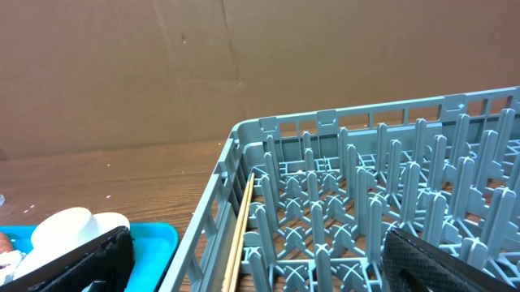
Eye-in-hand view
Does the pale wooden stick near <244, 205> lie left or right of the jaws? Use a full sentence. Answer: Aligning the TCP with the pale wooden stick near <244, 205> requires a shift to the left.
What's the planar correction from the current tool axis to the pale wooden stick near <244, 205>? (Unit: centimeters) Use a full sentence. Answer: The sideways and vertical offset from the gripper's axis to the pale wooden stick near <244, 205> is 1.9cm left and 15.0cm down.
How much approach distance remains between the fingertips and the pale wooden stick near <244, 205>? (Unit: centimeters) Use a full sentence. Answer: Depth-wise, along the approach, the pale wooden stick near <244, 205> lies in front of the fingers by 21.7cm.
